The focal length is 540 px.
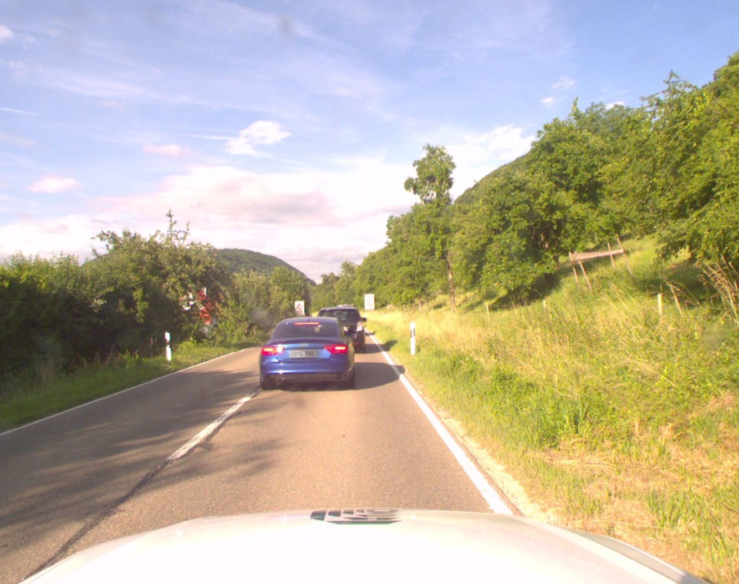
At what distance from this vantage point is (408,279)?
42706 millimetres

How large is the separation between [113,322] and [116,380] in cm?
792

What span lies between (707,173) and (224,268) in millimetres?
23881

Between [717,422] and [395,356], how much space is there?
1128cm

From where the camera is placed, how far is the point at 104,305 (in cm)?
1855

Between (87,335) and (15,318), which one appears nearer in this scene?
(15,318)

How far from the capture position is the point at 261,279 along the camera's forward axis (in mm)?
48228

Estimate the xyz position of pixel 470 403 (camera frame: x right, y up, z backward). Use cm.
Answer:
(144, -161, -785)

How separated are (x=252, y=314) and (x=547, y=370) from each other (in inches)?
1606

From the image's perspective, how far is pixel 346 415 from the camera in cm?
744

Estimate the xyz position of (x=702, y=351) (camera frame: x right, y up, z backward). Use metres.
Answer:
(4.39, -0.79, -7.32)

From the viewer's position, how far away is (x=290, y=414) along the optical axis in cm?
769

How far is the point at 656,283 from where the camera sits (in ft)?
62.0

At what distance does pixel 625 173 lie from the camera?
45.4ft

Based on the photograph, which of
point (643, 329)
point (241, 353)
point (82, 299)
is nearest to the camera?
point (643, 329)

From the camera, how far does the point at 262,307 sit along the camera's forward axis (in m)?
48.2

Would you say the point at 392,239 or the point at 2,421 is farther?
the point at 392,239

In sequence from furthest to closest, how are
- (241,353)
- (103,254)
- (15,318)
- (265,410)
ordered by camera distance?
(103,254)
(241,353)
(15,318)
(265,410)

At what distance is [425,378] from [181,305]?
1766cm

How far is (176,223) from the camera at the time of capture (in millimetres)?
26593

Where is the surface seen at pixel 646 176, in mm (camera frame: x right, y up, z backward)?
(6221, 2574, -12560)

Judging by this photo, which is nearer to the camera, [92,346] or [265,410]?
[265,410]

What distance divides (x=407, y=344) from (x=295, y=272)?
6258 cm
